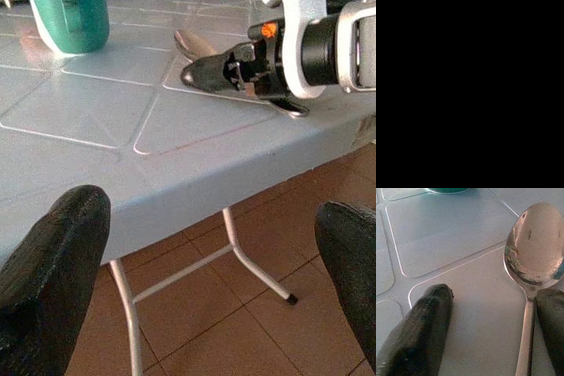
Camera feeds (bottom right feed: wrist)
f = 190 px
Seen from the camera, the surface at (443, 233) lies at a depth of 14.9 cm.
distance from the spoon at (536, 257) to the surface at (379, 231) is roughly 12.1 cm
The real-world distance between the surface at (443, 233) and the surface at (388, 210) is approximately 6.0 cm.
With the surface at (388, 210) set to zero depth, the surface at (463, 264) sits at -3.9 cm.
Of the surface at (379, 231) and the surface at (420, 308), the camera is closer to the surface at (420, 308).
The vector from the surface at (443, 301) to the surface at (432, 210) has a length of 11.2 cm.
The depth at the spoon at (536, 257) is 11.3 cm.
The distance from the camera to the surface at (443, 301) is 8.5 cm.
